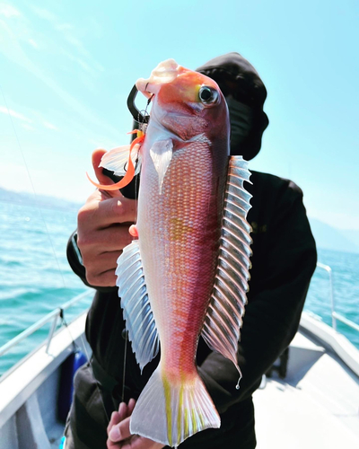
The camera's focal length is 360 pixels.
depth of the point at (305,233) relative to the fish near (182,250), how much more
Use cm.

24.2

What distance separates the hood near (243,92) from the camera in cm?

71.7

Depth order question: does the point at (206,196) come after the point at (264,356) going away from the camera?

No

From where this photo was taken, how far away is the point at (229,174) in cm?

34.6

